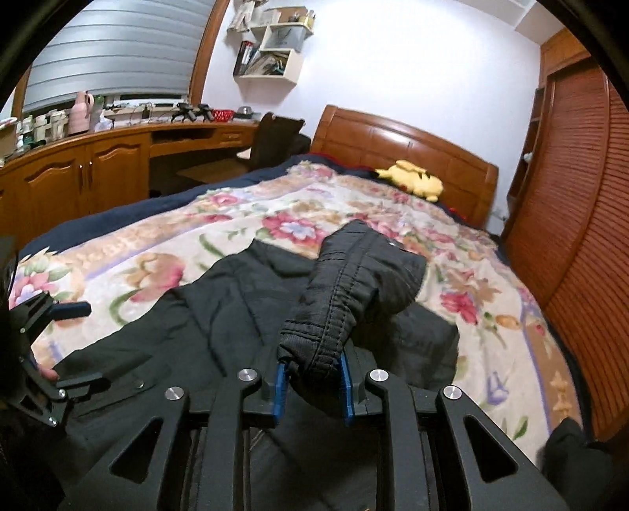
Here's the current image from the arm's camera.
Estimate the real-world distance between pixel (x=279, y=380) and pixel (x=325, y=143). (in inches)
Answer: 77.2
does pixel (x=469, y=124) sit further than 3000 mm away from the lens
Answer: no
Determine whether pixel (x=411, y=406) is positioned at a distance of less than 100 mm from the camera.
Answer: yes
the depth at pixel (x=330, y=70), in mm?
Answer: 1538
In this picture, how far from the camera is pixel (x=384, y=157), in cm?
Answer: 165.8
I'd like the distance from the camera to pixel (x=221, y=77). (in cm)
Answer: 153.5
